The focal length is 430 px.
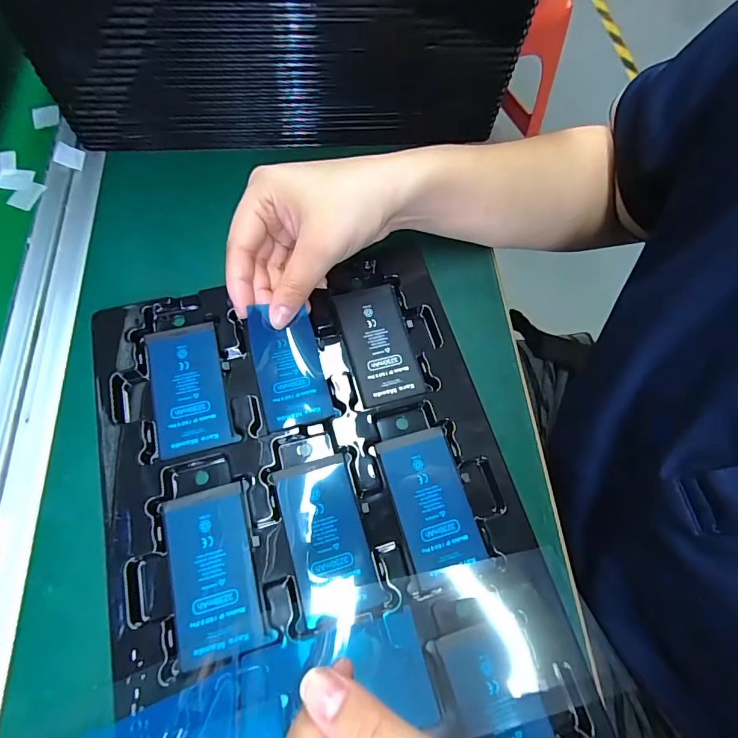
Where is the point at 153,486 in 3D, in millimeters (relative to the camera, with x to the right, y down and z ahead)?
(-120, 66, 243)

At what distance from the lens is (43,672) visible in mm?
214

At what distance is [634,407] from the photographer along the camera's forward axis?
0.779ft

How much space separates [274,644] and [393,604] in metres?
0.064

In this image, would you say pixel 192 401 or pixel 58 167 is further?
pixel 58 167

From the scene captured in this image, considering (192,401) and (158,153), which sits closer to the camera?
(192,401)

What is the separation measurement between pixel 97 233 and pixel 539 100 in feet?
4.042

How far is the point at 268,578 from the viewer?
0.778 ft

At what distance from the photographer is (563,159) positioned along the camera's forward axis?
1.028ft

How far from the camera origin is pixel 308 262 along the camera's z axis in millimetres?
252

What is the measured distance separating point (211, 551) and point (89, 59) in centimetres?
32.4

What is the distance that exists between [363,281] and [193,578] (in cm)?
21.5

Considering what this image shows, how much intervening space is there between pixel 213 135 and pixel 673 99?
313 mm

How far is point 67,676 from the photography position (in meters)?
0.212

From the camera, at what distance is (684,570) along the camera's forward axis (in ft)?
0.679

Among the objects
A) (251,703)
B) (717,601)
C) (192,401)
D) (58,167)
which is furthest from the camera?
(58,167)

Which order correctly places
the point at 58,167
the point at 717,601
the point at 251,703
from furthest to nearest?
the point at 58,167 → the point at 251,703 → the point at 717,601

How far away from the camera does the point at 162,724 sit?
0.205m

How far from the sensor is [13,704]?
0.687 ft

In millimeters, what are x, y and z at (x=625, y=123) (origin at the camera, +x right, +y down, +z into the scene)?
(169, -162, 287)

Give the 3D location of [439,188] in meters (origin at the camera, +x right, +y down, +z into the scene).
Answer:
(0.044, -0.113, 0.272)

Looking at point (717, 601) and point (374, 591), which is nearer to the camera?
point (717, 601)

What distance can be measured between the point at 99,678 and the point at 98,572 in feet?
0.158
